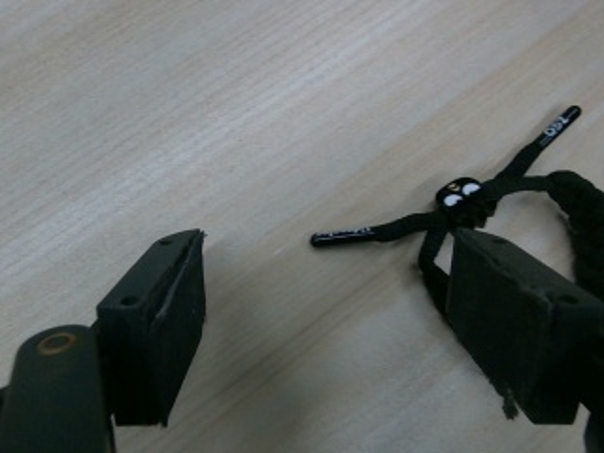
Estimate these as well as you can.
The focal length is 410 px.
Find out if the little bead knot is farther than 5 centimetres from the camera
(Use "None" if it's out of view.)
Yes
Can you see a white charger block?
No
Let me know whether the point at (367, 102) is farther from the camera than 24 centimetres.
No
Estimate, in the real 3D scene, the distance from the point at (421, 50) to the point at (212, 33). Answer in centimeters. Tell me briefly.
My estimate is 6.4 centimetres.
